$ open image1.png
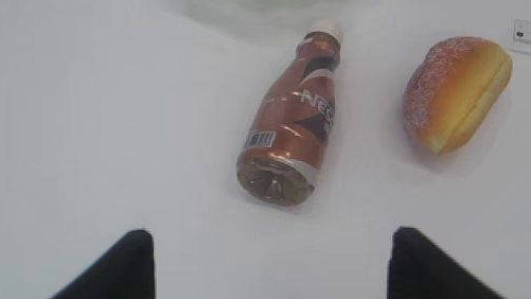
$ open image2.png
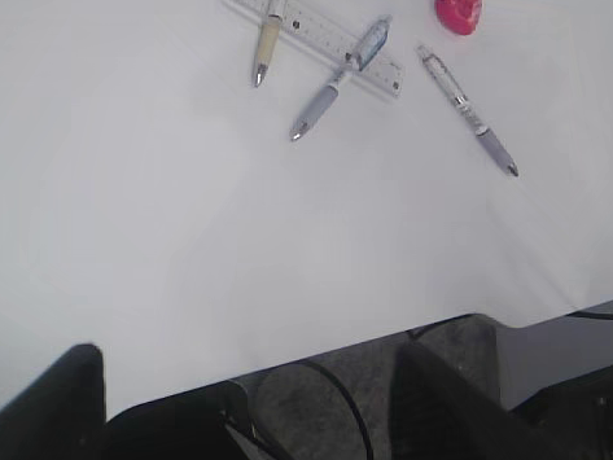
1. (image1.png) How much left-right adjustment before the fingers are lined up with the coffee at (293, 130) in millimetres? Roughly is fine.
right: 18
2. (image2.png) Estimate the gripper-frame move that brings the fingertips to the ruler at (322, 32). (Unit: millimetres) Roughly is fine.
right: 61; up: 30; forward: 425
